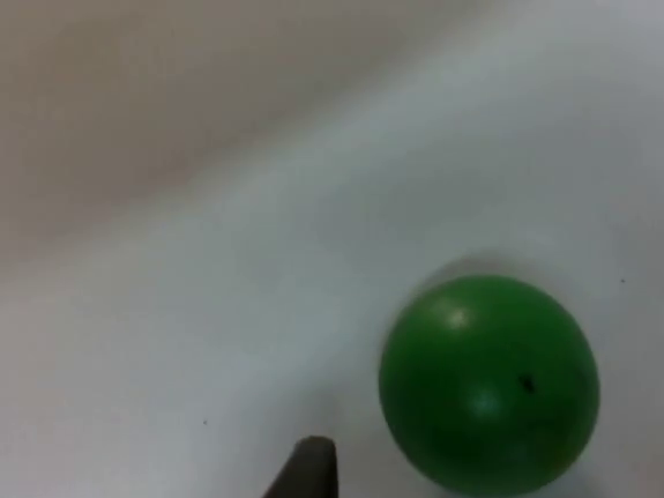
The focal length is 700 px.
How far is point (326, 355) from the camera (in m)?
0.16
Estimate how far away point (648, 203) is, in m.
0.18
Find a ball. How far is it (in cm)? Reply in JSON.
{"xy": [491, 385], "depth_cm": 12.3}
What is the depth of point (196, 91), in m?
0.17
